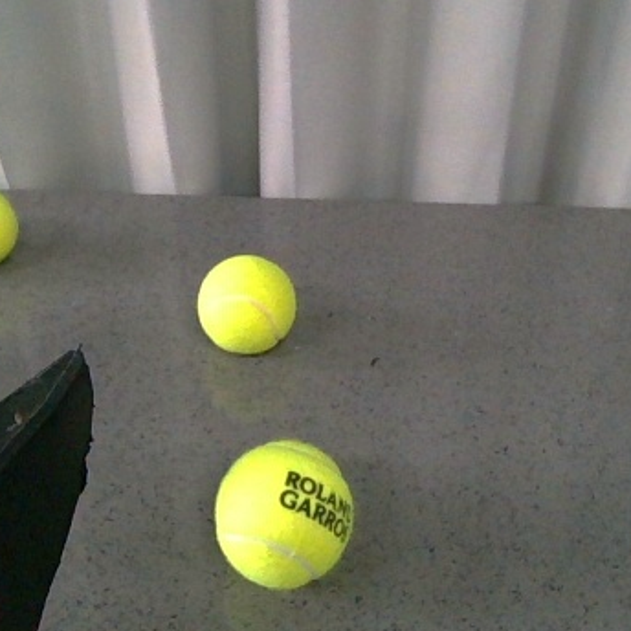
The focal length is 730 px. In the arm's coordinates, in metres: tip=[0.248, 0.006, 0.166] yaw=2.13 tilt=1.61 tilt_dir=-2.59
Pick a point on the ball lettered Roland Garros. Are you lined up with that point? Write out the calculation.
Ball lettered Roland Garros: pixel (283, 512)
Where the gripper would land, going straight down: below the picture
Gap right in the picture ≈ -0.031 m
Gap up in the picture ≈ 0.149 m
Picture right, in the arm's axes = (cos(yaw), sin(yaw)) = (cos(2.13), sin(2.13)) = (-0.531, 0.848)
Picture up, in the arm's axes = (-sin(yaw), cos(yaw)) = (-0.848, -0.531)
Move = gap right × picture right + gap up × picture up = -0.031 × (-0.531, 0.848) + 0.149 × (-0.848, -0.531) = (-0.110, -0.105) m
Target = tip + move = (0.248, 0.006) + (-0.110, -0.105) = (0.138, -0.099) m
Distance to move = √((-0.110)² + (-0.105)²) = 0.152 m
Lined up (within 0.02 m)? 0.152 ≥ 0.02, so no
